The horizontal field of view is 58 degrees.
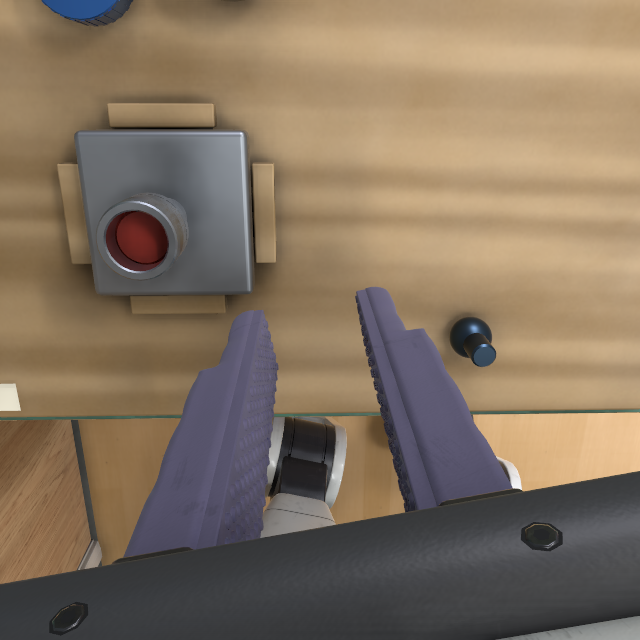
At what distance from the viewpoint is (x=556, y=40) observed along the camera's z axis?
25.1 cm

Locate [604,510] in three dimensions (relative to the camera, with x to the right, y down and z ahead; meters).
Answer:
(0.035, 0.023, 0.070)

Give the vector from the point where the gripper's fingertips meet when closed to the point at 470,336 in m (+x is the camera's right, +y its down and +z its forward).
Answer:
(0.075, 0.004, 0.071)

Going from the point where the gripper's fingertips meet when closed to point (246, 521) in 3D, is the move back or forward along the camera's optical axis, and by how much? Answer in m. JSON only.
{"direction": "back", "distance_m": 0.092}

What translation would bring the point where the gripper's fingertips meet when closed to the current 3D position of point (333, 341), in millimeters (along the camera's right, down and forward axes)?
(8, 8, 89)

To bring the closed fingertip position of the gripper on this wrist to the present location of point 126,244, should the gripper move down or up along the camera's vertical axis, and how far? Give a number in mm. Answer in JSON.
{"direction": "up", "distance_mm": 33}

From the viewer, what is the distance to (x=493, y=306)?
0.293 m

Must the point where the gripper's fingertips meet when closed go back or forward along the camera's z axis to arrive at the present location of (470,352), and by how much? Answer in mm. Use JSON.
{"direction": "forward", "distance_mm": 62}

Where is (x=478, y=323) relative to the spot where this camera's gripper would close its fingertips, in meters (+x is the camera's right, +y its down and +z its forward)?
(0.080, -0.002, 0.075)

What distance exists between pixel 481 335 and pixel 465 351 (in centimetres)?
1.2

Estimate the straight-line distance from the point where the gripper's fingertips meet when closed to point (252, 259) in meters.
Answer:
0.076

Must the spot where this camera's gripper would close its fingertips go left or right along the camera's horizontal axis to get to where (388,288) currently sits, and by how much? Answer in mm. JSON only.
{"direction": "right", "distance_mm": 36}

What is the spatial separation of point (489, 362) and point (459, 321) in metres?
0.028

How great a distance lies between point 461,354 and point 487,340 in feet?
0.059

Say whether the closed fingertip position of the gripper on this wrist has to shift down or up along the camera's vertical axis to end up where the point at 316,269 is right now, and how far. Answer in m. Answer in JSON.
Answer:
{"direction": "up", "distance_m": 0.029}

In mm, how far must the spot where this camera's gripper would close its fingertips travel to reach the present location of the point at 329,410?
113

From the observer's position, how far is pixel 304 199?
0.892 ft

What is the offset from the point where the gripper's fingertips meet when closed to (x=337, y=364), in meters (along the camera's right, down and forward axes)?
(0.011, 0.020, 0.094)

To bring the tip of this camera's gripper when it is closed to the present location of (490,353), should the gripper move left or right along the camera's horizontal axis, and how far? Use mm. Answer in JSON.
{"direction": "right", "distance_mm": 81}

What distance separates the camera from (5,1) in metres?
0.240
